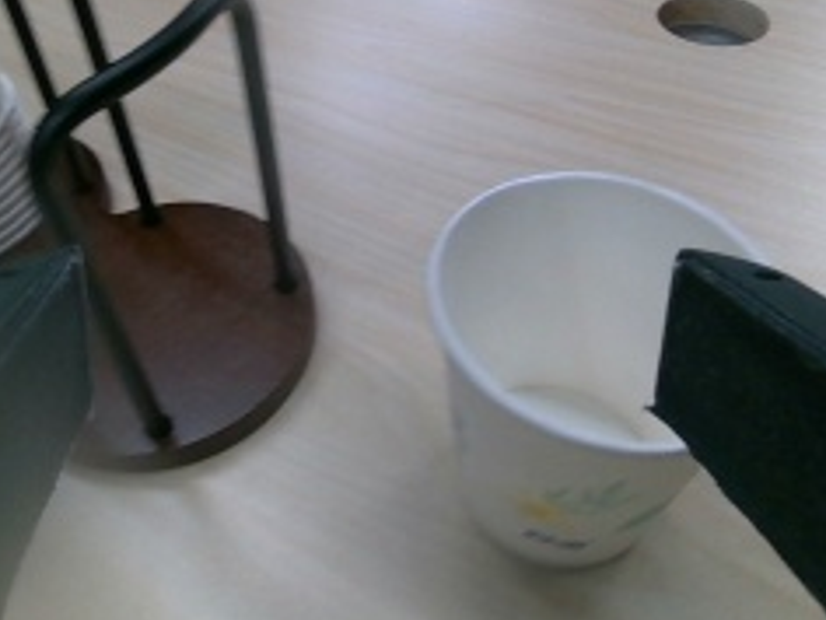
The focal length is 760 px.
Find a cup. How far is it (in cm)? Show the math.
Position in the image: (551, 253)
Endpoints: (508, 548), (618, 176)
Apparent size = sqrt((618 - 508)**2 + (548 - 176)**2) = 388 px
True size ~ 9.6 cm
Depth = focal length * true size / apparent size = 760 * 9.6 / 388 = 18.8 cm
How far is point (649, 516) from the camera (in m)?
0.169
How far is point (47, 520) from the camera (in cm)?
21.9
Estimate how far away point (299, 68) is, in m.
0.369
